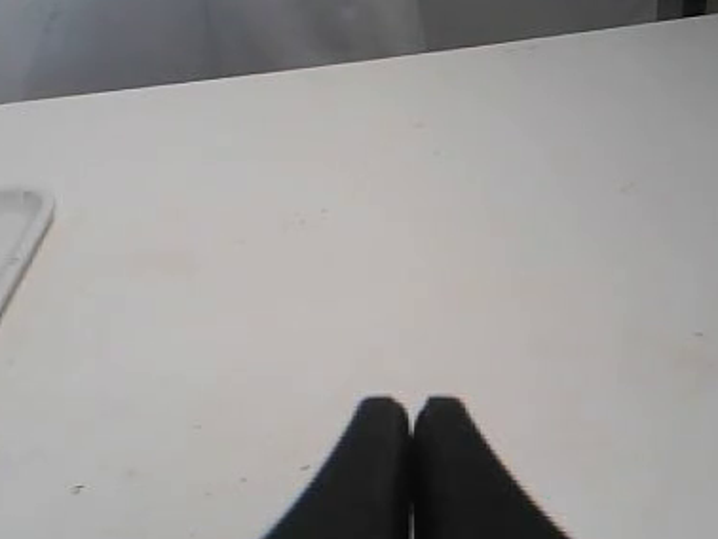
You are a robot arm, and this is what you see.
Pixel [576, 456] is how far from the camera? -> Roughly 35.0 centimetres.
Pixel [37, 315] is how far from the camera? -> Roughly 46.7 centimetres.
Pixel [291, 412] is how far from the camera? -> Roughly 38.8 centimetres.
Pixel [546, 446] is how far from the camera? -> Roughly 35.5 centimetres.
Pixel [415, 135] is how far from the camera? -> Roughly 58.5 centimetres.
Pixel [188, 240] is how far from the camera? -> Roughly 51.0 centimetres.
